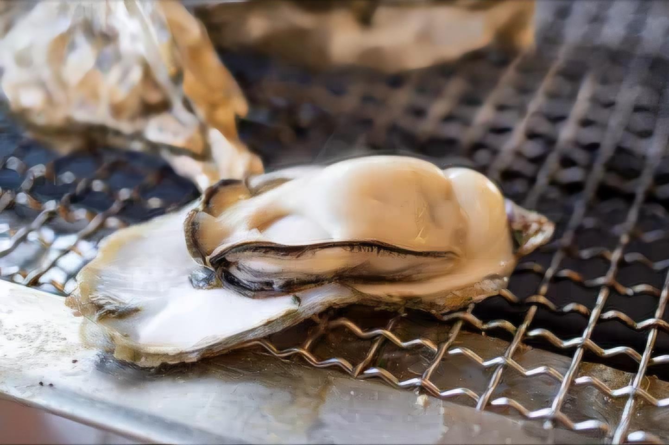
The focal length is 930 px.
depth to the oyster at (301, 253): 22.1cm
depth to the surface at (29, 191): 27.7cm
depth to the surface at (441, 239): 23.2cm
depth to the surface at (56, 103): 29.7cm
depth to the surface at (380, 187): 23.0cm
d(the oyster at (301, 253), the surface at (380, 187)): 2.6cm
